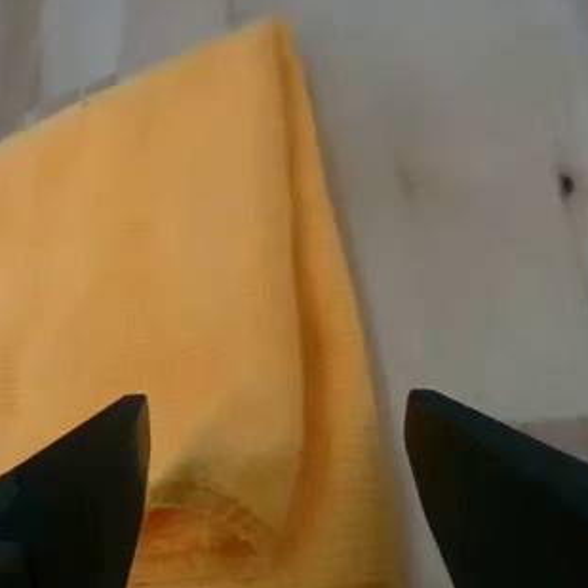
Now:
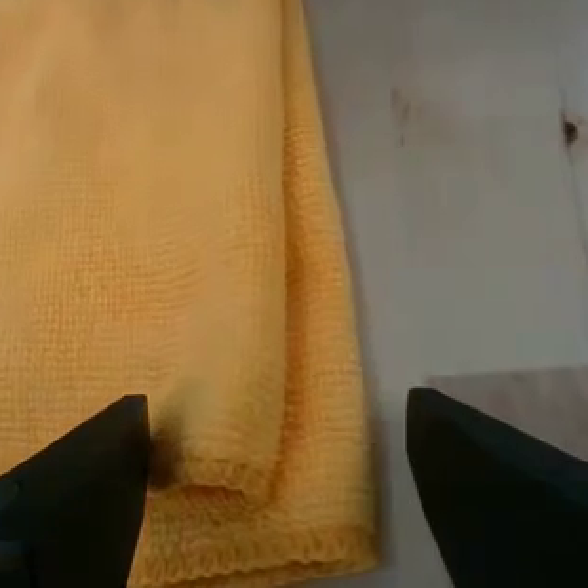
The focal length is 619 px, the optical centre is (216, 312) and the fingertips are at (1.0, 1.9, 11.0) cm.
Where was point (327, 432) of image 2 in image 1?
[346, 494]
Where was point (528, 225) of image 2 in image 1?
[528, 277]
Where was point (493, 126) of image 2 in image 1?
[492, 187]
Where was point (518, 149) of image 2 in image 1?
[517, 205]
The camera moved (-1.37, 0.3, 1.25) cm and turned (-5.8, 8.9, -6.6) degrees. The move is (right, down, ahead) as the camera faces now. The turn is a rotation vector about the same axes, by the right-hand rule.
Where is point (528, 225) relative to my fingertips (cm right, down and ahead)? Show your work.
Match in image 1: (528, 277)
Lens distortion: small
With the camera's turn undone = (528, 277) rotated by (5.8, -8.9, 6.6) degrees = (423, 247)
Disparity in x = 423 − 528 = -105 px
Pixels from centre = 423 − 216 = 207 px
Depth = (focal length × move right − pixels from centre × move ahead) / disparity = (619 × (-1.37) − 207 × 1.25) / (-105) = (-848.03 − 258.75) / (-105) = -1106.78 / (-105) = 10.5 cm
Right of the camera = (x − centre x) × depth / focal length = (528 − 216) × 10.5 / 619 = 5.3 cm
Down from the camera = (y − centre y) × depth / focal length = (225 − 312) × 10.5 / 619 = -1.5 cm
From the fingertips = (right, down, depth) − fingertips = (5.3, -1.5, 10.5) − (1.0, 1.9, 11.0) = (4.3, -3.4, -0.5) cm
Would closing now pinch that exact spot? no
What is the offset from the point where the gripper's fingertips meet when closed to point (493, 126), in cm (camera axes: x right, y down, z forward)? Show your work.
Match in image 1: (492, 187)
Lens distortion: small
With the camera's turn undone = (492, 187) rotated by (5.8, -8.9, 6.6) degrees = (404, 156)
Disparity in x = 404 − 493 = -89 px
Pixels from centre = 404 − 216 = 188 px
Depth = (focal length × move right − pixels from centre × move ahead) / disparity = (619 × (-1.37) − 188 × 1.25) / (-89) = (-848.03 − 235) / (-89) = -1083.03 / (-89) = 12.2 cm
Right of the camera = (x − centre x) × depth / focal length = (493 − 216) × 12.2 / 619 = 5.5 cm
Down from the camera = (y − centre y) × depth / focal length = (126 − 312) × 12.2 / 619 = -3.7 cm
From the fingertips = (right, down, depth) − fingertips = (5.5, -3.7, 12.2) − (1.0, 1.9, 11.0) = (4.5, -5.6, 1.2) cm
Would closing now pinch that exact spot? no
